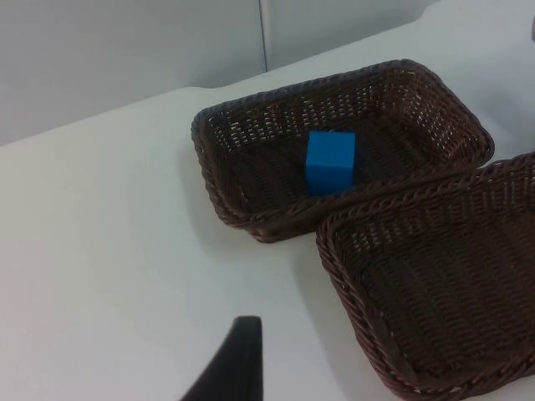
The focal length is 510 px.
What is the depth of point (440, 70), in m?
0.725
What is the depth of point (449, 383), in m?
0.379
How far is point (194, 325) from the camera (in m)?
0.491
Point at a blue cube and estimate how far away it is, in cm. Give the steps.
Position in the image: (329, 169)
Endpoints: (306, 162), (352, 165)
Span in pixels = √((352 - 306)² + (165 - 162)²) = 46 px
Real span ≈ 4.8 cm
Depth = focal length · real span / span in pixels = 510 · 4.8 / 46 = 53.2 cm
